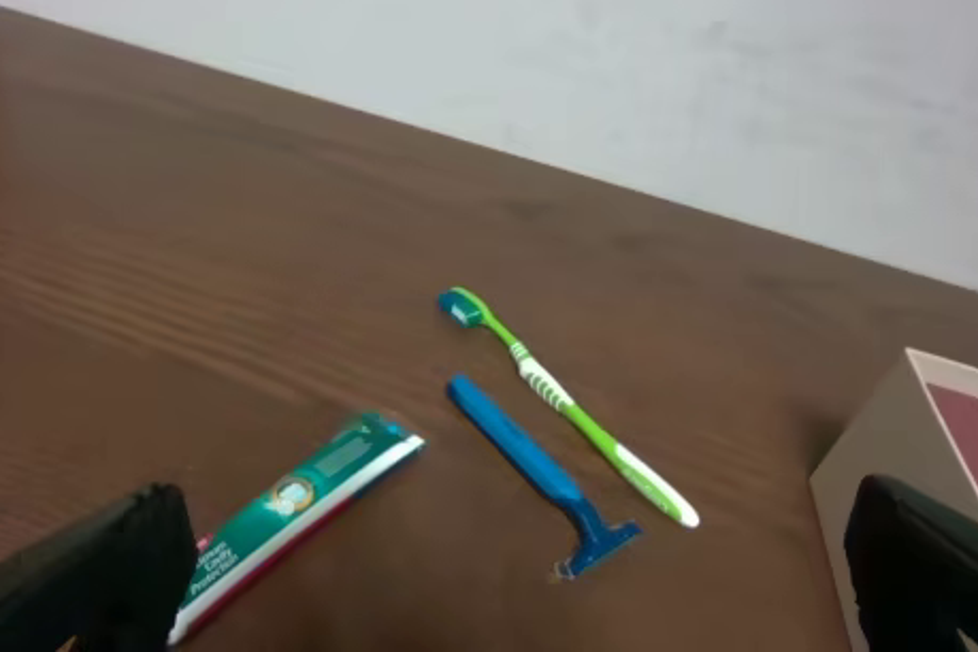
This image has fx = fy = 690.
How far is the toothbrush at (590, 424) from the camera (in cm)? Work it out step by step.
Physical size ≈ 18.2 cm
Endpoints: (447, 292), (698, 523)
Size in pixels = √((698 - 447)² + (523 - 292)²) = 341 px
Distance = focal length × physical size / size in pixels = 690 × 18.2 / 341 = 36.8 cm
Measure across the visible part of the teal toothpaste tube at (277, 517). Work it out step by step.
Physical size ≈ 2.0 cm
Endpoints: (260, 496), (295, 540)
Size in pixels = √((295 - 260)² + (540 - 496)²) = 56 px
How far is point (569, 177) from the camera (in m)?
0.610
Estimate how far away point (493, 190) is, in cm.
55.4
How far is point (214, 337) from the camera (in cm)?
34.3
